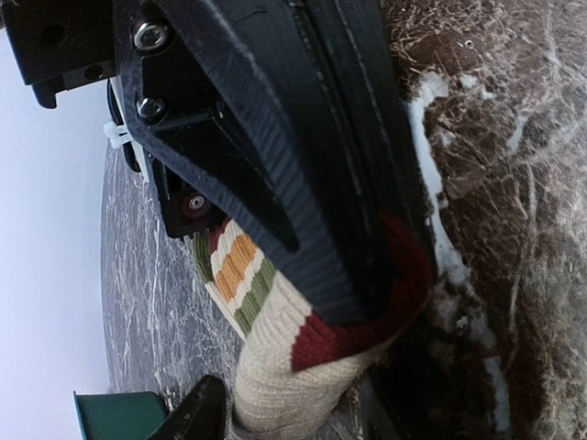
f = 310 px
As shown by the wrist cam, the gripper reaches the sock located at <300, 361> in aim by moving up.
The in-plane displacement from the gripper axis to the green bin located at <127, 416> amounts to 5.6 in left and 6.1 in down.
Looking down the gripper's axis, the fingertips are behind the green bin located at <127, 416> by 2.5 in.
